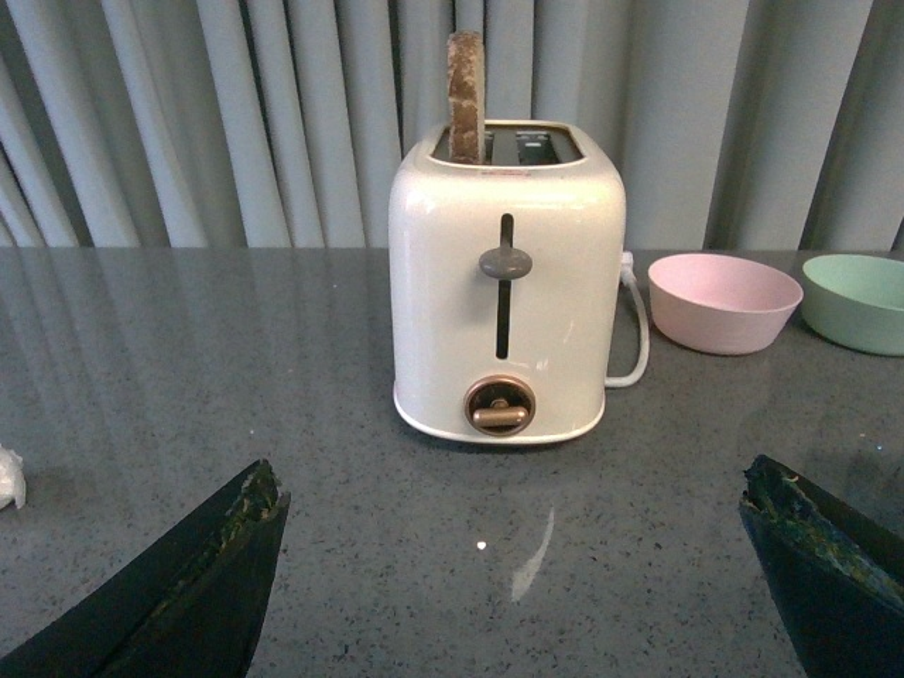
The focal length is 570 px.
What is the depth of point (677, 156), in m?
0.598
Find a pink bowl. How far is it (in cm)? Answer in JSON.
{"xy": [729, 318], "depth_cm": 41.3}
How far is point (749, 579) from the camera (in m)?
0.263
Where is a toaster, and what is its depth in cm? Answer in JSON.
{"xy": [506, 243], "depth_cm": 26.8}
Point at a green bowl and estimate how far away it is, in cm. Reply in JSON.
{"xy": [852, 304], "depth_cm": 42.7}
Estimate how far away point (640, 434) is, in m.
0.358
